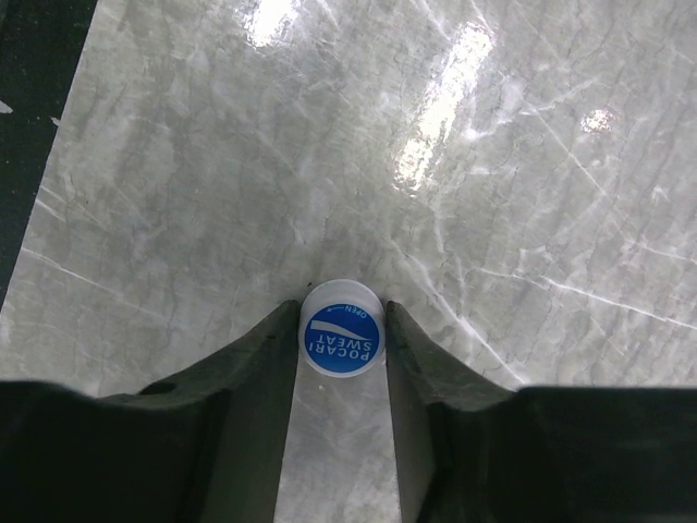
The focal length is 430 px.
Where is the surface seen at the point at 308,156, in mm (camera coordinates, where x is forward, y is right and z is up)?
(138, -15, 33)

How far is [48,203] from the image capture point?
138 mm

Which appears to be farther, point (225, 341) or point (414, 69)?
point (225, 341)

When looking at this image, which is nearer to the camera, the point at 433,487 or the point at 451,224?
the point at 433,487

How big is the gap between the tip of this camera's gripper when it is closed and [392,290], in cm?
2.0

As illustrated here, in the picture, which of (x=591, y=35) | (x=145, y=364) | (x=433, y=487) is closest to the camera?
(x=433, y=487)

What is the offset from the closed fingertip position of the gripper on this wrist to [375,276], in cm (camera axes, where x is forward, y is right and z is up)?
(0.1, 1.2, 1.3)

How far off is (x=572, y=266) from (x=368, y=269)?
0.07 meters

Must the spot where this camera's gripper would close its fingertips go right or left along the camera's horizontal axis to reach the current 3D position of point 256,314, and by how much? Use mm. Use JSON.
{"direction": "left", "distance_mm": 30}

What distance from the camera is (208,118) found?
133mm

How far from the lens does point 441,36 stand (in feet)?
0.43

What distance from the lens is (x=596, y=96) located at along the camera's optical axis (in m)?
0.14

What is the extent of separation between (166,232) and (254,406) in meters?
0.08

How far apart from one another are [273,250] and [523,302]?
9.1cm

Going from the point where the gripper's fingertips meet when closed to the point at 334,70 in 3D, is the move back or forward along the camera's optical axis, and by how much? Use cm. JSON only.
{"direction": "back", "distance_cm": 1.8}

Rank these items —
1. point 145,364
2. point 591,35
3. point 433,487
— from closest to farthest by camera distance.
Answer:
point 433,487 → point 591,35 → point 145,364

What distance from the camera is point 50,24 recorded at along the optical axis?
0.12m

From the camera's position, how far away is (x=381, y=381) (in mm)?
162

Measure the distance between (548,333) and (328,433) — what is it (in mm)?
92

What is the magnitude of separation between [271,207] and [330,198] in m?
0.02

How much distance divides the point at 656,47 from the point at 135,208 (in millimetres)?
175

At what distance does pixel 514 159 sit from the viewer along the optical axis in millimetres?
141

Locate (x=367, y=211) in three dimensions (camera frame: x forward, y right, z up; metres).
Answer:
(0.144, 0.004, 0.016)

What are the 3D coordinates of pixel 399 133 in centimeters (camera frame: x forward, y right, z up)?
(13.7, 1.4, 4.0)

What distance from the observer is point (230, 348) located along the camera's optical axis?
0.325ft

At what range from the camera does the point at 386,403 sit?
0.16m
